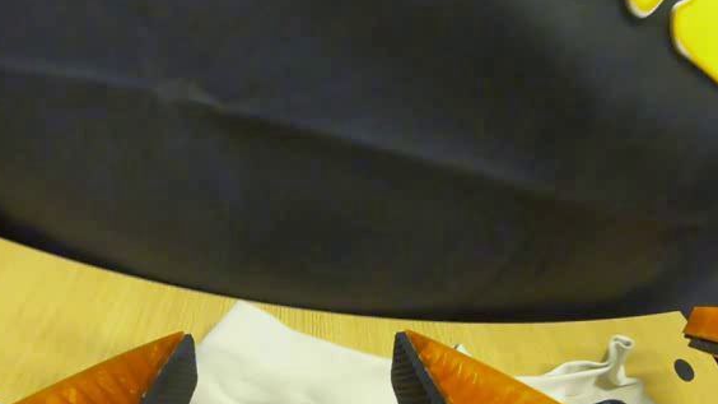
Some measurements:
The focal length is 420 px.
What's the camera's distance to the wooden table at pixel (43, 303)? No need to be exact.
Approximately 0.24 metres.
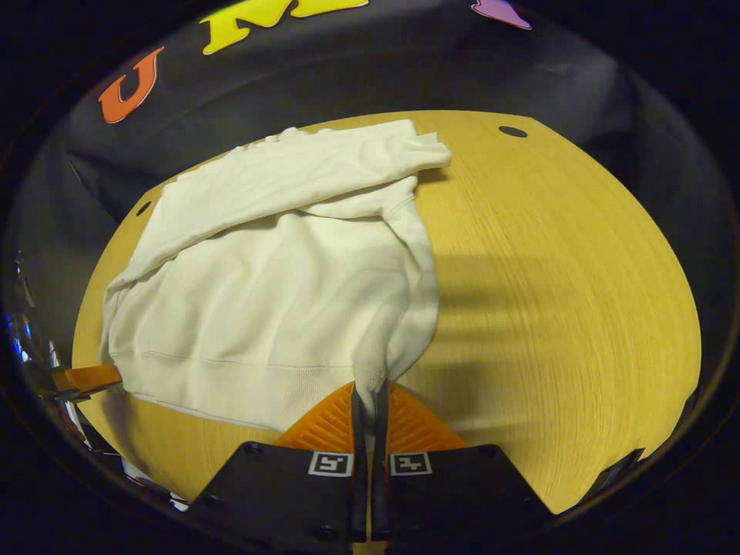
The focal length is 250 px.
What's the camera's distance to the sleeve at pixel (308, 177)? No need to be exact.
Approximately 0.24 metres.
